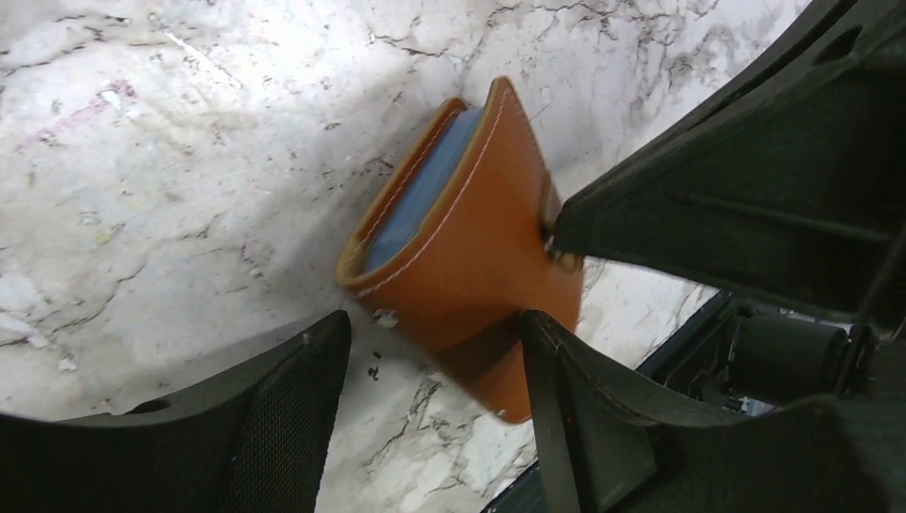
Relative to the gripper, how far over to the left or right is the wallet @ (448, 264)? -> Right 0.005 meters
